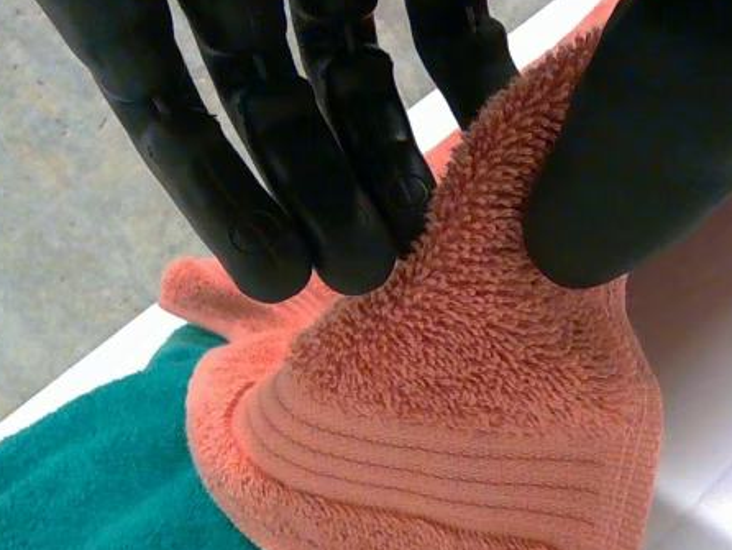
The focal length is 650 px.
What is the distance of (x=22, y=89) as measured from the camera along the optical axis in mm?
562

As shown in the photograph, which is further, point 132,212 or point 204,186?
point 132,212

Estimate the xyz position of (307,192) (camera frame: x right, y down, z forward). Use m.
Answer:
(-0.010, -0.014, 0.115)

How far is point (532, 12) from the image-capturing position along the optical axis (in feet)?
2.33

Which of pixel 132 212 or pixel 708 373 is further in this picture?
pixel 132 212

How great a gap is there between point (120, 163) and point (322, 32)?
0.52 m

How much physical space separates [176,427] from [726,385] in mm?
210

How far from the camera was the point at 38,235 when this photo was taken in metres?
0.59

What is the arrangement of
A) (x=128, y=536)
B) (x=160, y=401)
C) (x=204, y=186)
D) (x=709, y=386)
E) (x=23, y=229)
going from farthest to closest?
(x=23, y=229), (x=160, y=401), (x=128, y=536), (x=709, y=386), (x=204, y=186)

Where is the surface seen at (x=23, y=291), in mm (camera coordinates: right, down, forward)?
(-300, 15, 594)

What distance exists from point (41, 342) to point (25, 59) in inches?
9.56

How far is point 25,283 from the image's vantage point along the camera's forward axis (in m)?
0.59

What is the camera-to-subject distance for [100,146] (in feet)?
1.94

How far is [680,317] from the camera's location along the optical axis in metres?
0.20

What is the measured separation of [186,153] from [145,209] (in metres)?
0.53

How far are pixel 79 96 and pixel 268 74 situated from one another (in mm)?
525

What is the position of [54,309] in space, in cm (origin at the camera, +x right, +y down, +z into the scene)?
(-27.9, 3.2, 60.6)

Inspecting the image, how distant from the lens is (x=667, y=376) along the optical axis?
182 millimetres

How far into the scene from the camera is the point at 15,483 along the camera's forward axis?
0.27m

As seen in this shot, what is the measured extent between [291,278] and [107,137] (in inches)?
21.01

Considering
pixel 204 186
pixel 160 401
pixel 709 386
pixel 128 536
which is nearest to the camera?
pixel 204 186

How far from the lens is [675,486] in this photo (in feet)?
0.51

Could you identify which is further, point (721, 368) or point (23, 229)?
point (23, 229)
